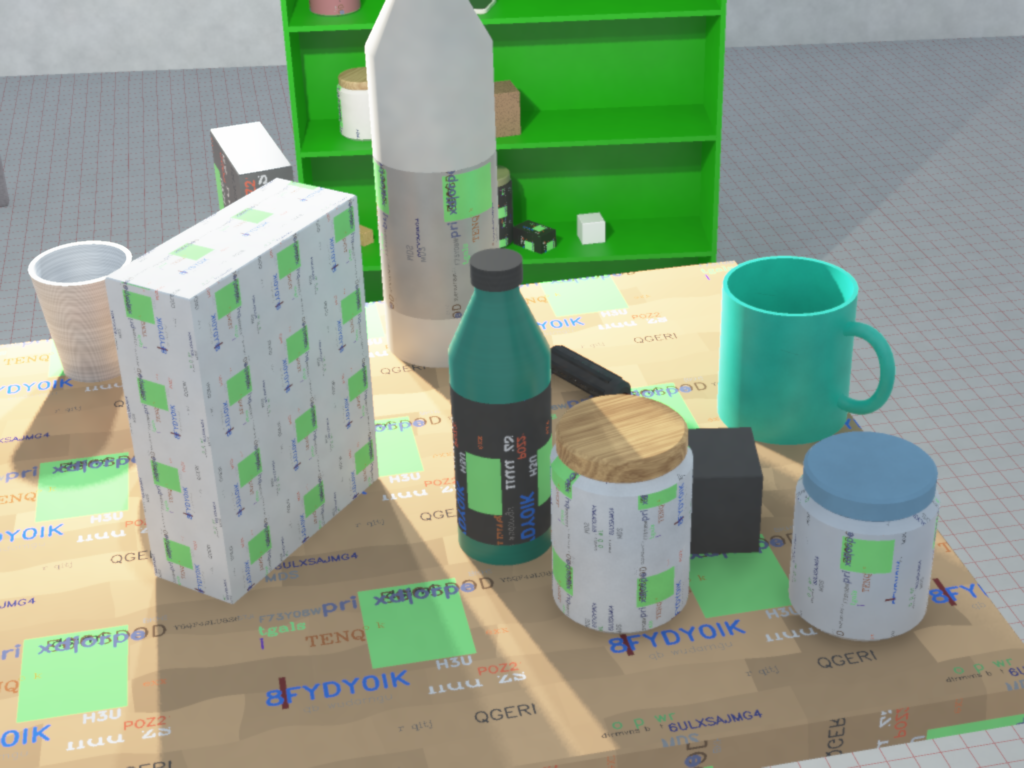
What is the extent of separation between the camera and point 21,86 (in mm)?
4436

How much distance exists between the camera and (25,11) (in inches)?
174.25

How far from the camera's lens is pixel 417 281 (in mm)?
1166

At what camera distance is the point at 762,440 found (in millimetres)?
1096

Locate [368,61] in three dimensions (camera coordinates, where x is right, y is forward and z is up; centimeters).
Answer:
(-9.8, 111.1, 22.1)

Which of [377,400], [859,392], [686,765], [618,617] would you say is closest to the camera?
[686,765]

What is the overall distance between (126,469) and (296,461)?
0.555 ft

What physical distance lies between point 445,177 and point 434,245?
52mm

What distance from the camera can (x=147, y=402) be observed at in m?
0.912

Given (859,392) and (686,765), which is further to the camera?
(859,392)

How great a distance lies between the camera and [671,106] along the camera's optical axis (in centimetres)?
290.1

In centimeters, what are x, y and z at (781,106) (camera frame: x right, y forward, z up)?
(69.0, 414.4, 71.0)

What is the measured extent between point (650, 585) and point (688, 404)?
264 mm

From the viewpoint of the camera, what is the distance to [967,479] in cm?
264.1

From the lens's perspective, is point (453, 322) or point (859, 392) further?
point (859, 392)

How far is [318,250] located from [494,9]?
6.022ft

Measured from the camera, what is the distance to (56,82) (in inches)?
175.47
